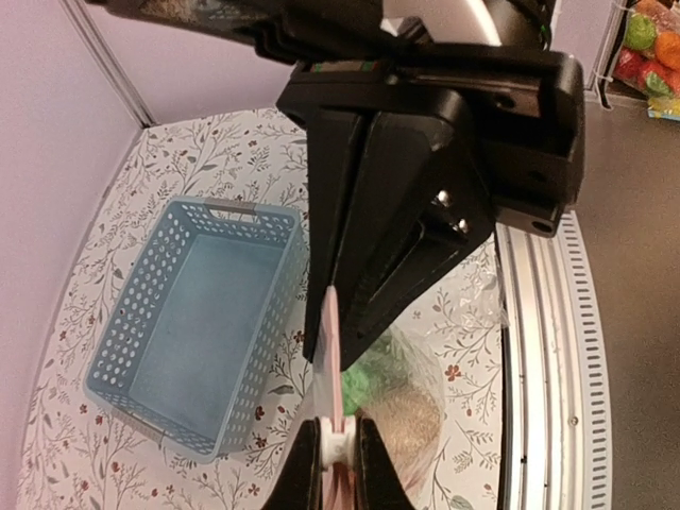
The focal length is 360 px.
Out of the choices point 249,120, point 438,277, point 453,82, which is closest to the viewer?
point 453,82

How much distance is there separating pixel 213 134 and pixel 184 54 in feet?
0.634

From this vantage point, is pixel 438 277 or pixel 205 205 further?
pixel 205 205

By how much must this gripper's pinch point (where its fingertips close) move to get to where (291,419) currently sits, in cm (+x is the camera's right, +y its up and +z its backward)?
(-5.1, -13.9, -28.5)

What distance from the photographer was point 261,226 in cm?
45.8

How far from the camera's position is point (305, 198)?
0.536 m

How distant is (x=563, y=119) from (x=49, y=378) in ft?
2.300

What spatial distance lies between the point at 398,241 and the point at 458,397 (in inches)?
13.01

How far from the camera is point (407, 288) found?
12.1 cm

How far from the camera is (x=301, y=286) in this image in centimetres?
46.2

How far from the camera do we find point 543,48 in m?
0.102

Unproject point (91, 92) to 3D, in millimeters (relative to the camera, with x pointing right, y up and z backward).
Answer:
(-521, 335, -601)

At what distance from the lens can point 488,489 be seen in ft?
0.989

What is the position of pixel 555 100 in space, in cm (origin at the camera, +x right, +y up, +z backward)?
(5.2, 3.6, -7.1)

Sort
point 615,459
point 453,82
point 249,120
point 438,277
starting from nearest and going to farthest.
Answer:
point 453,82
point 438,277
point 615,459
point 249,120

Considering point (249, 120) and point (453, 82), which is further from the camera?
point (249, 120)

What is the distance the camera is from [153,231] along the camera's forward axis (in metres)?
0.446

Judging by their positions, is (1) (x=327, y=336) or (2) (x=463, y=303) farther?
(2) (x=463, y=303)

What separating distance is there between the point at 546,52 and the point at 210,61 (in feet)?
2.422

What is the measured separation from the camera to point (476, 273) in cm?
42.9

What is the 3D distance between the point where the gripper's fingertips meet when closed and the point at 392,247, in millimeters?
55

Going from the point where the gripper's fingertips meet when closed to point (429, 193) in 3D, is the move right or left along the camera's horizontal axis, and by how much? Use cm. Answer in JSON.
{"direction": "right", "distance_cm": 2.4}

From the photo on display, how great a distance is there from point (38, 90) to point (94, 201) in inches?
10.27

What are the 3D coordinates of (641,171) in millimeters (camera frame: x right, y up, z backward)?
(516, 133, -455)

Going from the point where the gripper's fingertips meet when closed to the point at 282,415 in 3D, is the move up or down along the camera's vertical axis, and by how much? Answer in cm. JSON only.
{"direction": "down", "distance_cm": 13.7}

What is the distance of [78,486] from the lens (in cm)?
35.4

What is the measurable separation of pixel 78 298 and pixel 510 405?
674 mm
